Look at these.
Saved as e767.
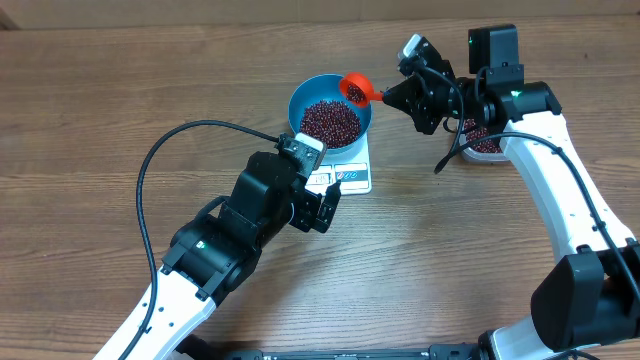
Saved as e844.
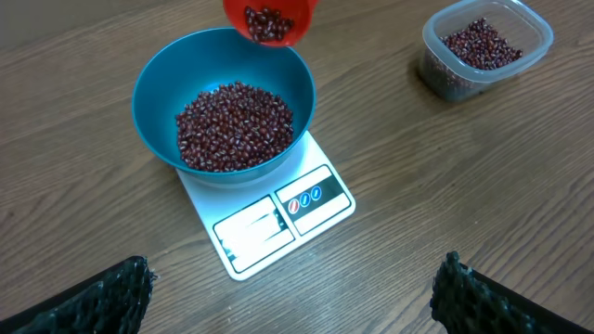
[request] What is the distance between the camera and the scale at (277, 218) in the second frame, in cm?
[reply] Roughly 31.5 centimeters
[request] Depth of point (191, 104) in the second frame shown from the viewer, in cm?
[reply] Roughly 33.8 centimeters
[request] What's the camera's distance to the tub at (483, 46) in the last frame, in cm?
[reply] Roughly 42.6 centimeters
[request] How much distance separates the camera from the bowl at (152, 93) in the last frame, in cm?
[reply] Roughly 29.2 centimeters
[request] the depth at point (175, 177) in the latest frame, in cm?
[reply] Roughly 34.9 centimeters
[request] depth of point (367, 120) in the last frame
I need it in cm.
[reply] Roughly 39.8 centimeters
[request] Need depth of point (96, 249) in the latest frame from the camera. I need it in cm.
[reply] Roughly 31.0 centimeters
